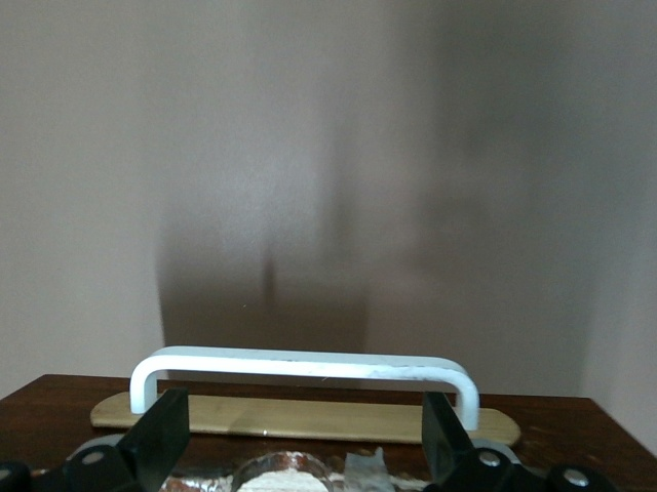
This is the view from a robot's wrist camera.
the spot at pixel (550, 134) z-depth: 292 mm.
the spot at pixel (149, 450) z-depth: 120 mm.
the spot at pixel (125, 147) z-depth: 312 mm.
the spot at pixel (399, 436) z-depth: 182 mm.
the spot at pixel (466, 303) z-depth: 323 mm.
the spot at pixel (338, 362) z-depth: 186 mm.
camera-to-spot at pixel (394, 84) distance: 291 mm.
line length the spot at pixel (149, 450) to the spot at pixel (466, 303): 262 mm.
